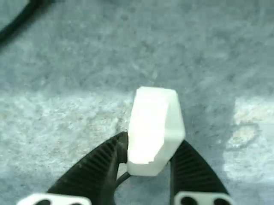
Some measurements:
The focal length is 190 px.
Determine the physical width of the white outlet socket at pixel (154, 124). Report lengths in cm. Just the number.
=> 3.4
